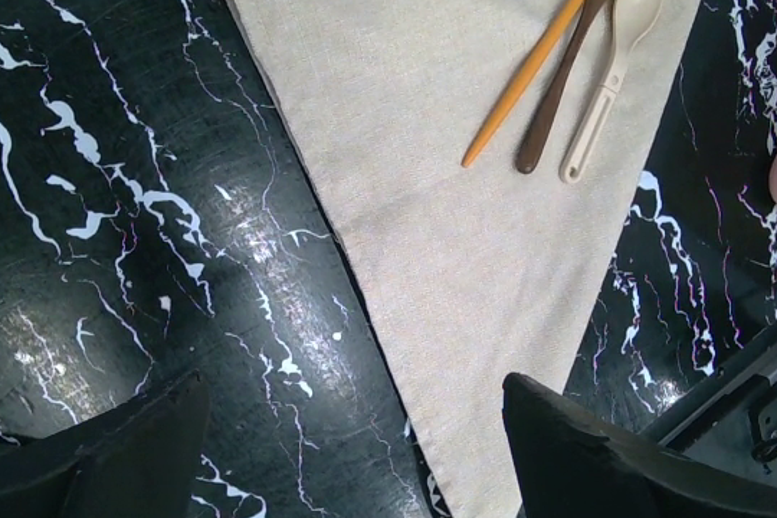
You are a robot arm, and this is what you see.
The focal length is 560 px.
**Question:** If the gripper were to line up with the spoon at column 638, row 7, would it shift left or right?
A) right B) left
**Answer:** A)

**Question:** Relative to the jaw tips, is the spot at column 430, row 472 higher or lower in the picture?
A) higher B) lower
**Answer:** B)

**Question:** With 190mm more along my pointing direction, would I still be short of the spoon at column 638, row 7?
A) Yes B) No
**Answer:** A)

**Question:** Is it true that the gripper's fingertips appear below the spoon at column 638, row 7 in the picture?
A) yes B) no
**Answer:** A)

